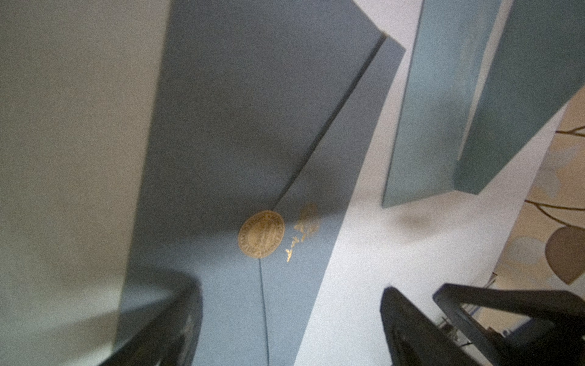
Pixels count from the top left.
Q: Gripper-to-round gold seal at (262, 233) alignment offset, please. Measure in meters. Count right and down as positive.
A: -0.015, -0.018
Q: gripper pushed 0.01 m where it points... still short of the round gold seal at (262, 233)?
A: Yes
